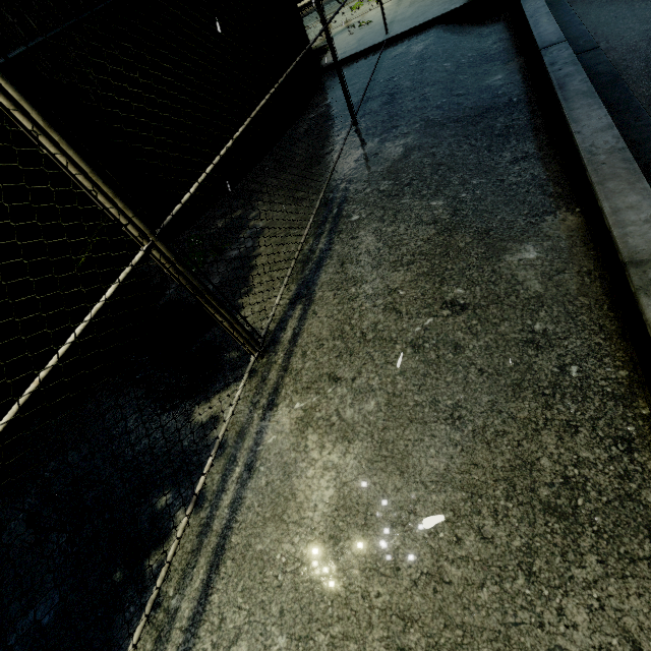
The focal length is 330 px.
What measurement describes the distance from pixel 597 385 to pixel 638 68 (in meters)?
4.43

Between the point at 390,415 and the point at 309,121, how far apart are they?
7223 mm

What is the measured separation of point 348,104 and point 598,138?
13.4 feet

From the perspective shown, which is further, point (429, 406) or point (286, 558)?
point (429, 406)

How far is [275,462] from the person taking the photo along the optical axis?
2.54m

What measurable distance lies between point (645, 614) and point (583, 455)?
737 millimetres

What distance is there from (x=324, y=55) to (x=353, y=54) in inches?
73.3

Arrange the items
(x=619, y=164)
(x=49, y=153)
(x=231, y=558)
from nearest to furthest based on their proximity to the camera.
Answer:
1. (x=49, y=153)
2. (x=231, y=558)
3. (x=619, y=164)

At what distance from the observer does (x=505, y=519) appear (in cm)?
189

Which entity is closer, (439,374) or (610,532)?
(610,532)

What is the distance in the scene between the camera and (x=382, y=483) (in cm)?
216

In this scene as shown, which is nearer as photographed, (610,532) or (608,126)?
(610,532)

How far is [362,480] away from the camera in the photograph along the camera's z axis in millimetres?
2203

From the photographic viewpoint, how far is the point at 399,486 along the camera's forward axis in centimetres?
212

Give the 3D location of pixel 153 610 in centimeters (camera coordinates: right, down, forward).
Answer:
(-117, 194, 222)

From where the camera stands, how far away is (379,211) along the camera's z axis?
4.07 meters

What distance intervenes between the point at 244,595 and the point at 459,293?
278 cm

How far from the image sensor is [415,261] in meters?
3.32

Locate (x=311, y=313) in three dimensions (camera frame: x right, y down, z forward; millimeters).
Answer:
(-144, -123, 3412)

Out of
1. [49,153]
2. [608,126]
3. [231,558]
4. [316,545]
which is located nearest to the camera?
[49,153]

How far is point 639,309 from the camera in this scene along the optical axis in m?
2.05

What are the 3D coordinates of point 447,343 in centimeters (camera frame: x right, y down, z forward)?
(101, 15, 269)

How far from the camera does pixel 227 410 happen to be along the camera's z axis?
3.05m
